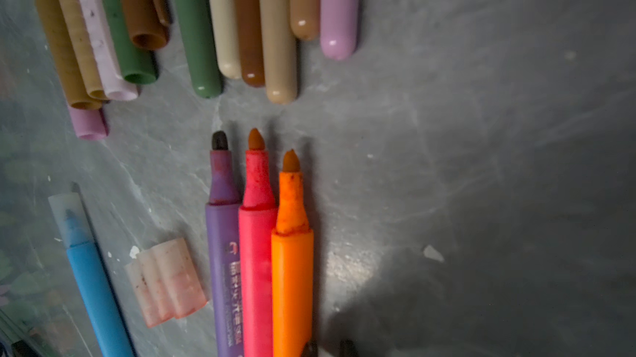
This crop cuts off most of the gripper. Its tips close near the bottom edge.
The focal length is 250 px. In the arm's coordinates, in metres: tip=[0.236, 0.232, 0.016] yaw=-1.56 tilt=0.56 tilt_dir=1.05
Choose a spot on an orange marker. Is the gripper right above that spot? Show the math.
Orange marker: at (292, 286)
Going straight down, the gripper lands at: (331, 342)
Error right in the image: about -0.008 m
Error up in the image: about 0.028 m
Image right, in the arm's axes = (cos(yaw), sin(yaw)) = (cos(-1.56), sin(-1.56)) = (0.011, -1.000)
Image up, in the arm's axes = (-sin(yaw), cos(yaw)) = (1.000, 0.011)
Move = error right * image right + error up * image up = -0.008 * (0.011, -1.000) + 0.028 * (1.000, 0.011) = (0.028, 0.008) m
Target = tip + move = (0.236, 0.232) + (0.028, 0.008) = (0.264, 0.240) m
Distance to move = sqrt(0.028^2 + 0.008^2) = 0.029 m
Lined up (within 0.02 m)? 0.029 >= 0.02, so no
